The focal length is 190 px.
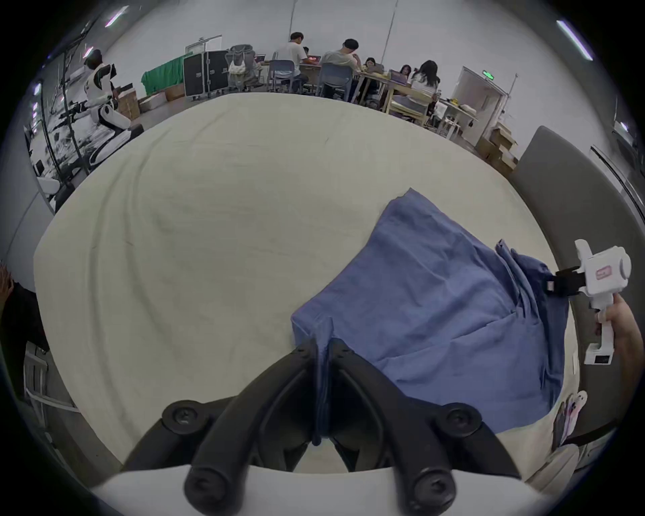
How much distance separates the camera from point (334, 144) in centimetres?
42.5

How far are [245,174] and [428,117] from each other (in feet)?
13.99

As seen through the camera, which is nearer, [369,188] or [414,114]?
[369,188]

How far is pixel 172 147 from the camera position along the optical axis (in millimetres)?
365

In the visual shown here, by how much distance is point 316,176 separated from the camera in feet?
1.08

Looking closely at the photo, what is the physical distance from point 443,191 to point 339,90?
10.187 ft

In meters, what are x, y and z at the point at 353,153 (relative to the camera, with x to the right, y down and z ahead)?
(0.076, -0.256, 0.413)

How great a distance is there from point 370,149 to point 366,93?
3.86m

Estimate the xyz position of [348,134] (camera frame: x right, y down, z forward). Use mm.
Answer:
(76, -367, 486)

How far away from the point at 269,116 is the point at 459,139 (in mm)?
5813

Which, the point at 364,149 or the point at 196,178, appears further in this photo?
the point at 364,149

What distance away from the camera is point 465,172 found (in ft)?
1.75

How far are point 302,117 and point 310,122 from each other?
58mm

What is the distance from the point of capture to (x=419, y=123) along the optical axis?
197.4 centimetres

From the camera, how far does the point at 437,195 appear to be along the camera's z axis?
373 mm

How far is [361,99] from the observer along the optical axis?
113.85 inches

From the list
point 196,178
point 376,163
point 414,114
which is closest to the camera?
point 196,178

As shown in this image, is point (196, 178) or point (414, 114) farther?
point (414, 114)

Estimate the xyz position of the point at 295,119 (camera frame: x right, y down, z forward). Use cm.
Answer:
(-9.0, -46.5, 52.3)

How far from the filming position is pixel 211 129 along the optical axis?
43.6cm

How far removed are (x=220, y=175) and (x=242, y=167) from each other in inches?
1.81

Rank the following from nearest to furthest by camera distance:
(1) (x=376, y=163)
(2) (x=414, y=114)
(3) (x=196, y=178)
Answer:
1. (3) (x=196, y=178)
2. (1) (x=376, y=163)
3. (2) (x=414, y=114)

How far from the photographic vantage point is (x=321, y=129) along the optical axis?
48.3 centimetres
